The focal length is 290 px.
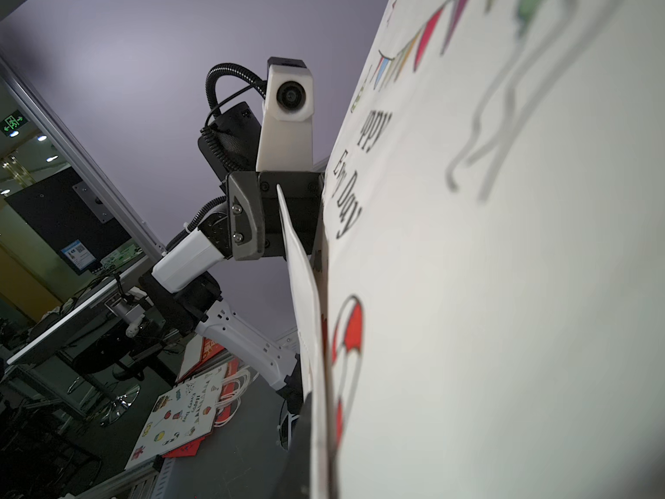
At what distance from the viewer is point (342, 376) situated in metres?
0.086

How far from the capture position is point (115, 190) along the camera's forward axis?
0.693 m

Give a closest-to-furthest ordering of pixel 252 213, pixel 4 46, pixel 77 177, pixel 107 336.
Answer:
pixel 252 213
pixel 4 46
pixel 77 177
pixel 107 336

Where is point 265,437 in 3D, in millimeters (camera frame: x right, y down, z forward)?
(-154, 398, 662)

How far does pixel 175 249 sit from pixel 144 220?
44.4 centimetres

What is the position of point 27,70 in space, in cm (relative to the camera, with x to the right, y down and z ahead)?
(-63.6, -34.6, 57.3)

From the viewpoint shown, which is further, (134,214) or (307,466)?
(134,214)

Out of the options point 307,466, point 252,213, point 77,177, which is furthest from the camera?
point 77,177

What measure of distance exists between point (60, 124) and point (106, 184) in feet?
0.462

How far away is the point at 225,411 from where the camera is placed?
77.8cm

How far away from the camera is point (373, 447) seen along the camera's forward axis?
0.227 feet

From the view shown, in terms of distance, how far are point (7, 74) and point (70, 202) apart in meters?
0.281

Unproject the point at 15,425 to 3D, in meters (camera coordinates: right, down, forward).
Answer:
(-2.296, 1.185, 2.030)

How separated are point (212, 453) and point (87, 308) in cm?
48.4

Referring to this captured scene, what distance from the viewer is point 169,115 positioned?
648mm

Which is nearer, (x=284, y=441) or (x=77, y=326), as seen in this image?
(x=284, y=441)

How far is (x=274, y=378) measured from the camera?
54.1cm

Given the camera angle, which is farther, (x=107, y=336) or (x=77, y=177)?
(x=107, y=336)

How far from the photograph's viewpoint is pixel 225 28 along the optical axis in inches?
23.66

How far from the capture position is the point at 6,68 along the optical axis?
1.814 feet

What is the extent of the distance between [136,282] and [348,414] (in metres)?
0.931

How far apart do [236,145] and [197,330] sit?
343 millimetres

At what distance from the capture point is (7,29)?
54.3cm
